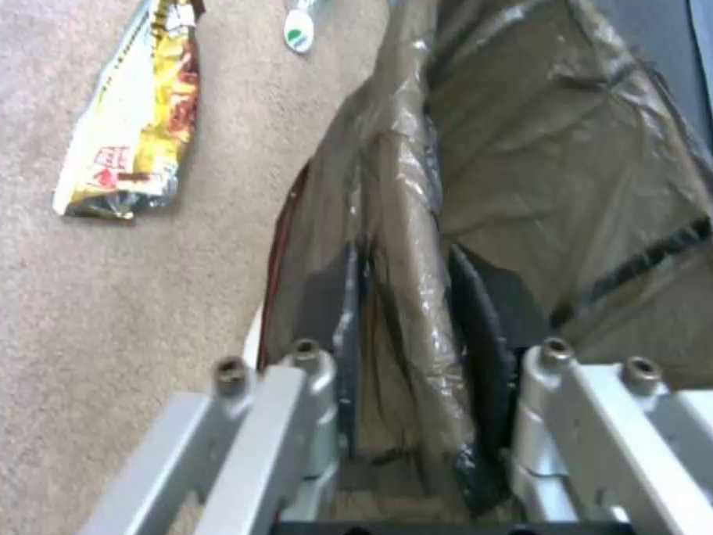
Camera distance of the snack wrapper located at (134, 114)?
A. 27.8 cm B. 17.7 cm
A.
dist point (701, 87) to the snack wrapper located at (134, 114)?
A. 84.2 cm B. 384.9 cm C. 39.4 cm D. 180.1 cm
C.
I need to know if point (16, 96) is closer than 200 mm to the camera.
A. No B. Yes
A.
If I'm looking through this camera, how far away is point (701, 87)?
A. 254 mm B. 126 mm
A.
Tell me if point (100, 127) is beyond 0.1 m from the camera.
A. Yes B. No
A.
